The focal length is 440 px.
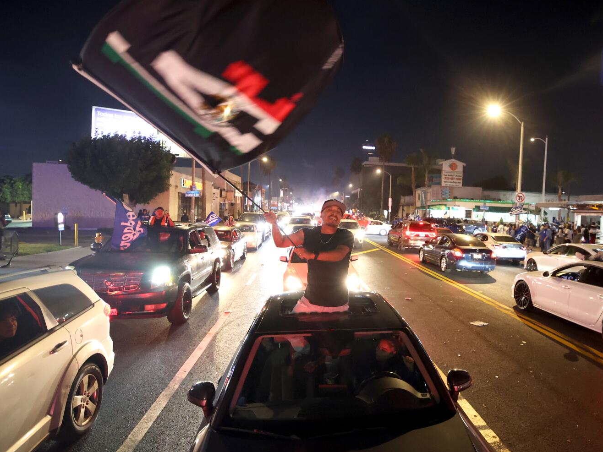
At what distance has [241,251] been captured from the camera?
744 inches

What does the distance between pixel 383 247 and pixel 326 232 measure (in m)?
23.2

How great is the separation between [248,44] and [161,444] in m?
3.49

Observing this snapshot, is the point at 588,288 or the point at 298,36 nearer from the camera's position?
the point at 298,36

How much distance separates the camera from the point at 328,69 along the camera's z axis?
3.42 metres

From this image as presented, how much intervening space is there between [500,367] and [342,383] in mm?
3897

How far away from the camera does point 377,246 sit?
27.9m

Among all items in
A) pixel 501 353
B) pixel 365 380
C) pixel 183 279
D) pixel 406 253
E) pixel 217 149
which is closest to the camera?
pixel 365 380

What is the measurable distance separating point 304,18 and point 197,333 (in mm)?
6034

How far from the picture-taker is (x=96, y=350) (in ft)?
15.4

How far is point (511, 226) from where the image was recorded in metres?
30.7

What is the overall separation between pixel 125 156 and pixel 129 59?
28.3 m

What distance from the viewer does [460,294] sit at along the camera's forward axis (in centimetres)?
1143

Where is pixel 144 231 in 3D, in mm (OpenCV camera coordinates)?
(-2972, 121, 9058)

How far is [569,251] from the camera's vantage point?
13.7 metres

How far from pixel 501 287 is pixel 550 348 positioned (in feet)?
20.5

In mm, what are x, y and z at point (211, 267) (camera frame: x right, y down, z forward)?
(-2147, 1026, 11215)

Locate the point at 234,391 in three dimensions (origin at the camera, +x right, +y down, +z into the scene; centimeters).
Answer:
(-40, 103, 282)

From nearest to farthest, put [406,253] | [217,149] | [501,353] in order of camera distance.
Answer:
1. [217,149]
2. [501,353]
3. [406,253]

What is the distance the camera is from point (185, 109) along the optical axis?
312 centimetres

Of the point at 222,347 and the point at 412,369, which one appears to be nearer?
the point at 412,369

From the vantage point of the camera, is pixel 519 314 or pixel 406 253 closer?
pixel 519 314

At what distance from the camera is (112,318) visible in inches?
334
